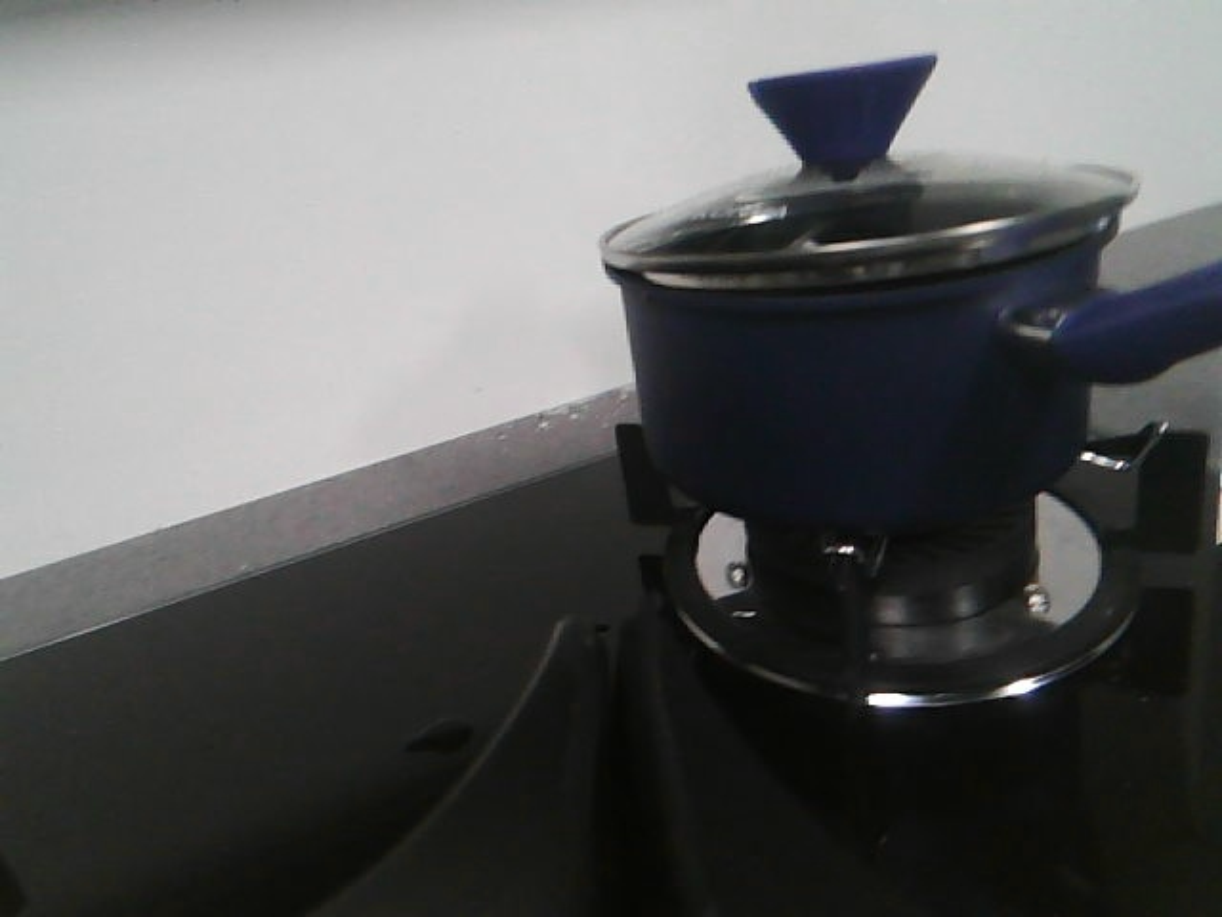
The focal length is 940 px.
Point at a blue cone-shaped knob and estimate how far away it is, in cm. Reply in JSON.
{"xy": [841, 109], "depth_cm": 29.5}
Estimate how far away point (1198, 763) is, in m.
0.28
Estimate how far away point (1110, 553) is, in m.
0.36
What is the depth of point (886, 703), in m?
0.31
